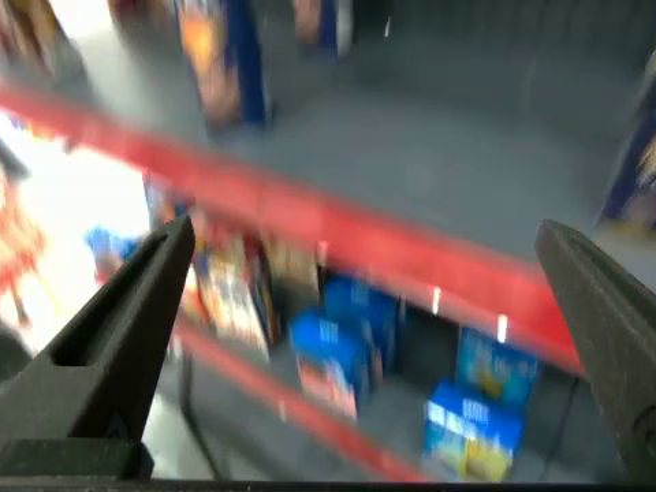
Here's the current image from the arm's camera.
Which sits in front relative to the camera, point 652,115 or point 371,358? point 652,115
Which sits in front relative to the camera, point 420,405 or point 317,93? point 317,93
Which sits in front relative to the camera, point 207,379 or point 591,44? point 591,44
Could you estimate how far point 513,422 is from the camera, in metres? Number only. 0.465
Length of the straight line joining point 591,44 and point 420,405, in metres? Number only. 0.480
